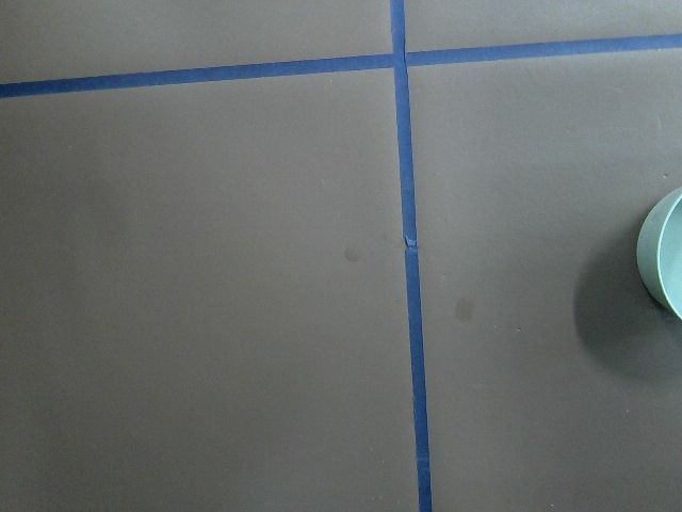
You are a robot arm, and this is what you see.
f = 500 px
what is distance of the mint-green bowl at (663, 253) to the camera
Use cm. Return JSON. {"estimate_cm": 34.7}
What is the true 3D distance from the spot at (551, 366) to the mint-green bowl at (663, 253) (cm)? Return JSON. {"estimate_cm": 11.1}
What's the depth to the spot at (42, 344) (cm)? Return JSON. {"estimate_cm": 37.2}
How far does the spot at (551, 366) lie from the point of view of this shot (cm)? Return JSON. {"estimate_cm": 36.9}
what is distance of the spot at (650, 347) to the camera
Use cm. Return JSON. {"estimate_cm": 36.7}
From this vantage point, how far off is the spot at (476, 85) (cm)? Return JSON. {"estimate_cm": 35.5}
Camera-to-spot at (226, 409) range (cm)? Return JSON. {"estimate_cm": 37.4}
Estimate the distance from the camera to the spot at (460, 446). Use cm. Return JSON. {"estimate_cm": 37.4}
